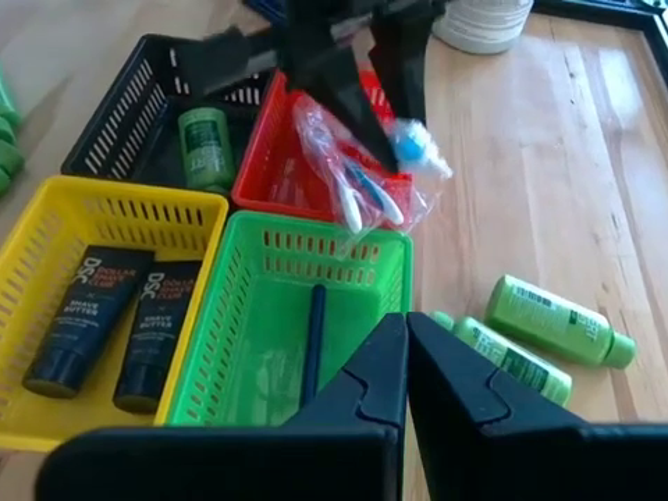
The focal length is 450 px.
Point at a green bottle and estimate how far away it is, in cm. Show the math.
Pixel: (203, 139)
Opposite edges: (181, 154), (229, 148)
Size in the image = sqrt((229 - 181)**2 + (154 - 148)**2) = 48 px
Real size ~ 3.6 cm
Depth = focal length * real size / size in the image = 450 * 3.6 / 48 = 33.8 cm
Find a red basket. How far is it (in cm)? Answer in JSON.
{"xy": [279, 173], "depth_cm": 36.5}
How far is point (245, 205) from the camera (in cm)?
28.2
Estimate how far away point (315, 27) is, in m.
0.219
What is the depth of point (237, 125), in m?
0.389
